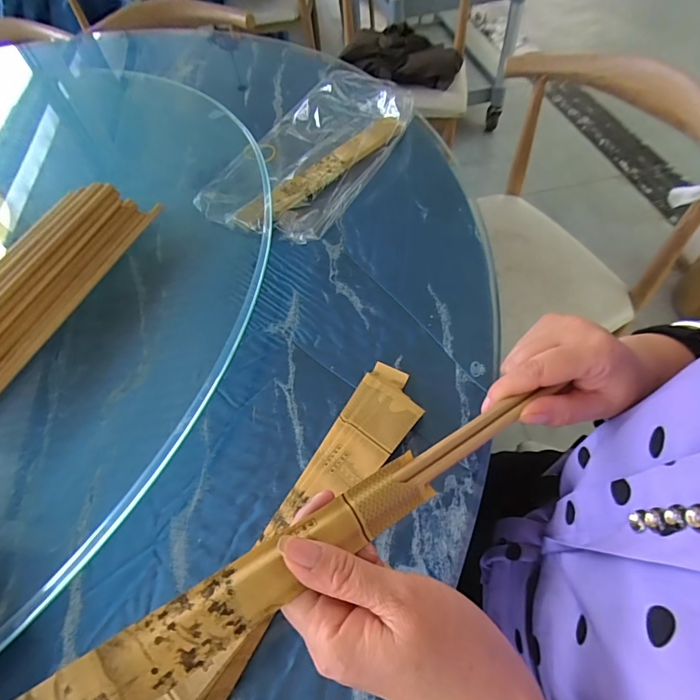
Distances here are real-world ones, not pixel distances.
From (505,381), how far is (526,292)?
594 mm

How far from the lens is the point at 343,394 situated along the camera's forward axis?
13.88 inches

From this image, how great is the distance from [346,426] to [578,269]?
0.70 meters

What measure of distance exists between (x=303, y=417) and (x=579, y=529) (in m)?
0.21

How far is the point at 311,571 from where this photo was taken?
0.19 meters

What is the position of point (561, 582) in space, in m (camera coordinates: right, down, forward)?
(0.143, 0.157, 0.281)

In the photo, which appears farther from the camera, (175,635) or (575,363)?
(575,363)

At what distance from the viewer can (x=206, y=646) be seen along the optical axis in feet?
0.58

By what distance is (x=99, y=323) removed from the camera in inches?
15.04

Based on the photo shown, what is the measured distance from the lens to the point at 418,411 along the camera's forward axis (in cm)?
32.2

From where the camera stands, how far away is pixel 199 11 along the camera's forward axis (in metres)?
1.11

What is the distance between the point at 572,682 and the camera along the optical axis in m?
0.24

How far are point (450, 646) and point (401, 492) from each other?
0.07 m

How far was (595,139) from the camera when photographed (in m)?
1.75

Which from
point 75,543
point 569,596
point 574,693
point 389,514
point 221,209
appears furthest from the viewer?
point 221,209

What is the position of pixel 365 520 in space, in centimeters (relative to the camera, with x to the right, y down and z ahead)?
(0.8, 8.6, 21.0)

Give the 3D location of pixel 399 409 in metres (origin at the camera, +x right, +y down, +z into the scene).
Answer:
(0.039, 0.046, 0.321)

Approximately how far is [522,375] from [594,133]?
78.66 inches

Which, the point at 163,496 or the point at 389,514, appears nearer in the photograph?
the point at 389,514

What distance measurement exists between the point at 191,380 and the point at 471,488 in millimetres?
253

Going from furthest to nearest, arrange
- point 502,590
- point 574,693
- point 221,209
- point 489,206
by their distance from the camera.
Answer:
point 489,206, point 221,209, point 502,590, point 574,693

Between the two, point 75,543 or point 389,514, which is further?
point 75,543

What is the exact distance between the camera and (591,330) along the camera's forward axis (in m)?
0.26
